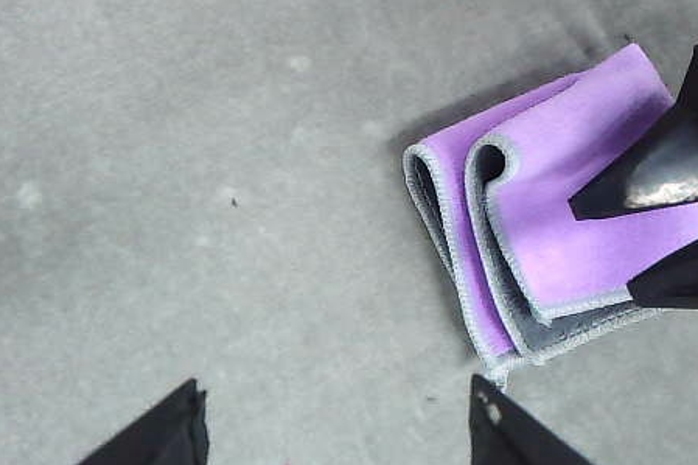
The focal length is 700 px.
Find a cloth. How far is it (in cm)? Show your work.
Position in the image: (541, 276)
Edge pixels: (518, 97), (617, 325)
Size in the image = sqrt((617 - 518)^2 + (325 - 97)^2) = 249 px
Actual size ≈ 11.7 cm
Depth = focal length * actual size / size in the image = 700 * 11.7 / 249 = 32.9 cm
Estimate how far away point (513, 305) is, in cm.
31.5
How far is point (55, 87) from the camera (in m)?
0.29
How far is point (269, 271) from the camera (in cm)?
30.7
